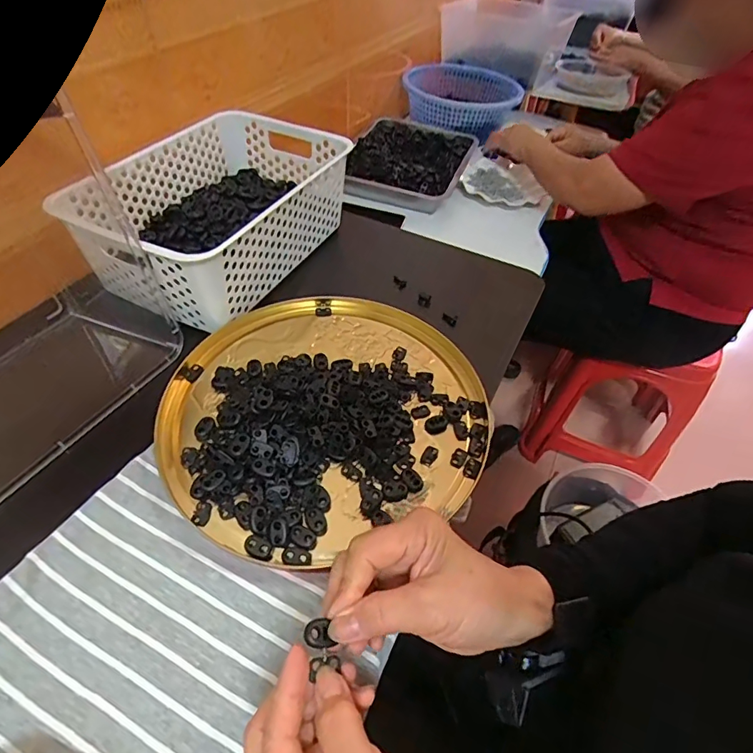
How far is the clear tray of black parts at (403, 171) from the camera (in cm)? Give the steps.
Edges: (349, 153), (459, 179)
True span: about 23.5 cm
Span in pixels = sqrt((459 - 349)^2 + (179 - 153)^2) = 113 px
Focal length: about 470 px
Distance from the camera = focal length * true span / span in pixels = 470 * 23.5 / 113 = 97.7 cm
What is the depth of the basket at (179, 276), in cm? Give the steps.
Edges: (91, 269), (353, 142)
True span: about 34.3 cm
Span in pixels = sqrt((353 - 91)^2 + (269 - 142)^2) = 291 px
Distance from the camera = focal length * true span / span in pixels = 470 * 34.3 / 291 = 55.4 cm
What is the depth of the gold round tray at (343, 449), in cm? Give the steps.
Edges: (154, 432), (492, 432)
True span: about 31.6 cm
Span in pixels = 492 - 154 = 338 px
Distance from the camera = focal length * true span / span in pixels = 470 * 31.6 / 338 = 43.9 cm
